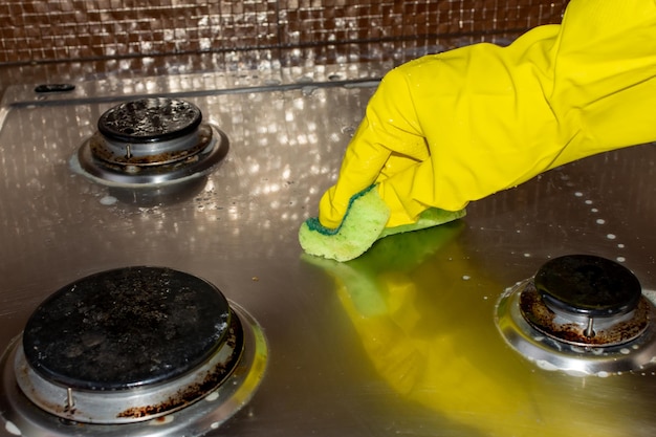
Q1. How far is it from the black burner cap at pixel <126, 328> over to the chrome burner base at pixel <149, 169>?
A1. roughly 194 mm

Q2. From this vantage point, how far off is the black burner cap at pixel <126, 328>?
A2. Maybe 647 mm.

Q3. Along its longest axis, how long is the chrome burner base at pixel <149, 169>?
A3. Around 96 mm long.

